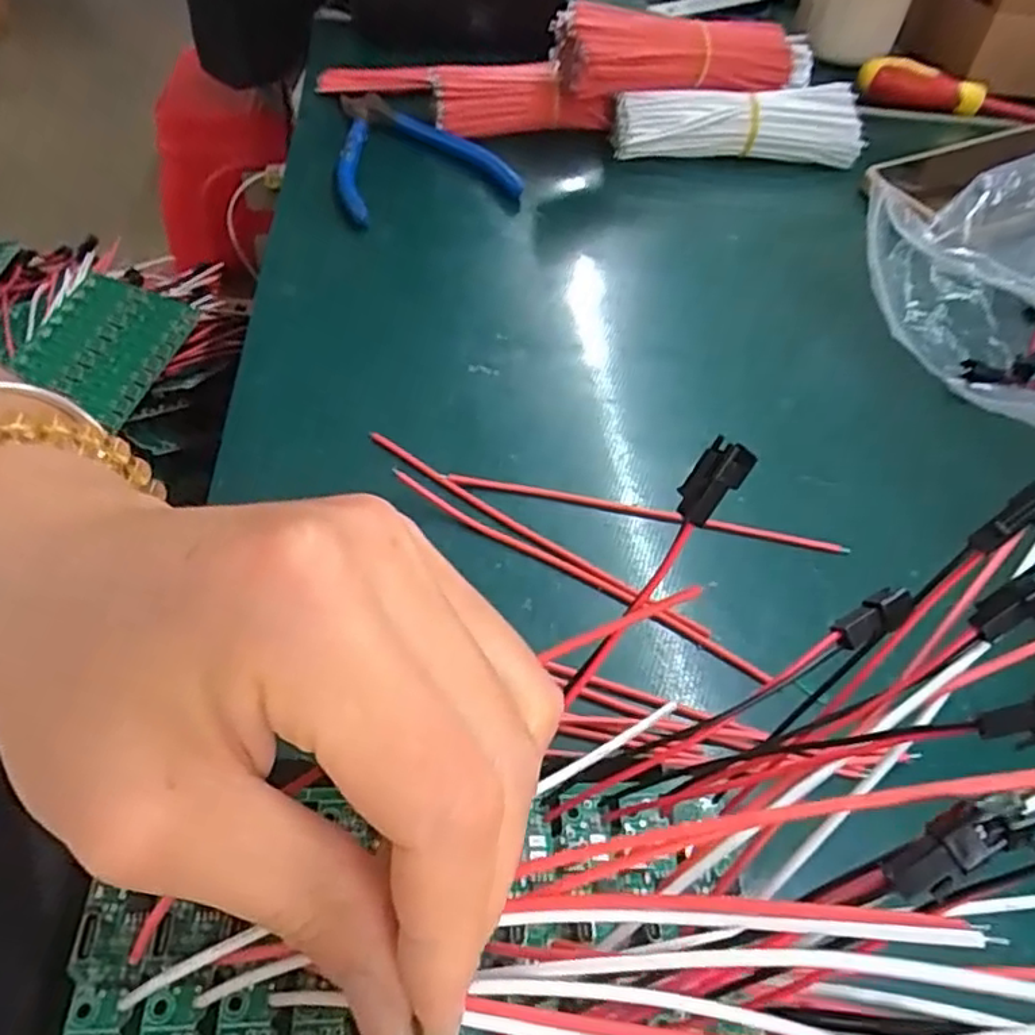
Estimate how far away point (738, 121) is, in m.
0.43
